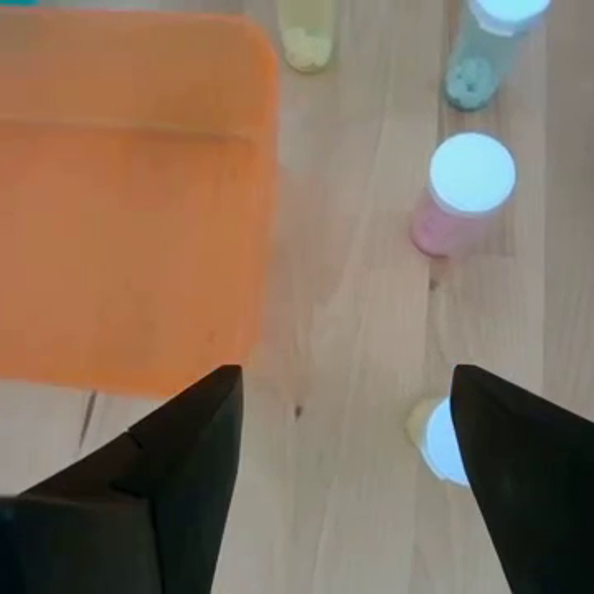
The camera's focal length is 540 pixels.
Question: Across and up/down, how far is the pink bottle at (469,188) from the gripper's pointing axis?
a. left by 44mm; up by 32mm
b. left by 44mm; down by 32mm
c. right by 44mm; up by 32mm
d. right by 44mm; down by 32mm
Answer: c.

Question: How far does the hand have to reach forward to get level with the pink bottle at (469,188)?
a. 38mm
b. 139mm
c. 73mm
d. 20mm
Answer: c.

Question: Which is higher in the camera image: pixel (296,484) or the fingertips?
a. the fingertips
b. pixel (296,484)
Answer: a.

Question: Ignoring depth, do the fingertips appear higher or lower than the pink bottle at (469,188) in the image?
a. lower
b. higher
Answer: a.

